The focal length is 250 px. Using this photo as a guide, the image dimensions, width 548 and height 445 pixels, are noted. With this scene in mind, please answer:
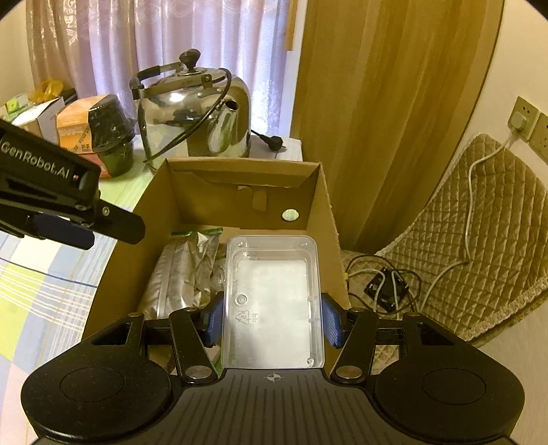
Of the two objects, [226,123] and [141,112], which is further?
[141,112]

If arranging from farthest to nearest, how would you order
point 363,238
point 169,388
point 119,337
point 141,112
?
point 363,238
point 141,112
point 119,337
point 169,388

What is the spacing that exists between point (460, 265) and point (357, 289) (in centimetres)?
31.5

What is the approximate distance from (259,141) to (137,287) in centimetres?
45.4

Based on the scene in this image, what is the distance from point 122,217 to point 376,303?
2.204 ft

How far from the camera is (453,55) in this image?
0.390m

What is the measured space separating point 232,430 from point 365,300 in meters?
0.725

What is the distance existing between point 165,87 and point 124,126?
6.80 inches

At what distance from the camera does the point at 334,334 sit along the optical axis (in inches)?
3.84

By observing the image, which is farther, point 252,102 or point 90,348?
point 252,102

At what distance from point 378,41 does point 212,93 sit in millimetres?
394

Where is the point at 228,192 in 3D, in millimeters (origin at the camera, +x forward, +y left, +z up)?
(354, 63, 63)

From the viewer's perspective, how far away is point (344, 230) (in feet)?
2.907

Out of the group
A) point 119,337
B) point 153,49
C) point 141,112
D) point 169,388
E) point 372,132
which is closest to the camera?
point 169,388

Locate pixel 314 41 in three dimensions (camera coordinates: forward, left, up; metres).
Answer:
(0.430, -0.089, 0.426)

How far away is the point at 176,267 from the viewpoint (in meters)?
0.265

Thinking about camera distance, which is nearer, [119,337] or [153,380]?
[153,380]

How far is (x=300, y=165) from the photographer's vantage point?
0.319 metres

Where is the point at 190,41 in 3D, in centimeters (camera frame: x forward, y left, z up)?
(104.7, 45.7, 108.0)

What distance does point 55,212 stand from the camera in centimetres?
7.7

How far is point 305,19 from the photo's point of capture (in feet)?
1.287

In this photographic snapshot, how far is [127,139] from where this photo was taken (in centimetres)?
43.3

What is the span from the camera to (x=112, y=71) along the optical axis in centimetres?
104.0
